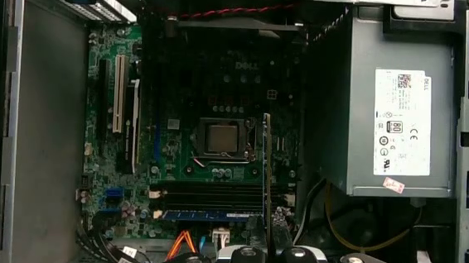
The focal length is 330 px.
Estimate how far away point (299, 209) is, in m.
0.38
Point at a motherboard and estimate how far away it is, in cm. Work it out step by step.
Position in the image: (176, 150)
Opposite edges: (86, 128), (300, 143)
Apparent size = sqrt((300 - 86)^2 + (143 - 128)^2) = 215 px
True size ≈ 24.3 cm
Depth = focal length * true size / apparent size = 330 * 24.3 / 215 = 37.3 cm
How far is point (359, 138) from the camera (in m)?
0.24
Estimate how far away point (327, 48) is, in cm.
30.3
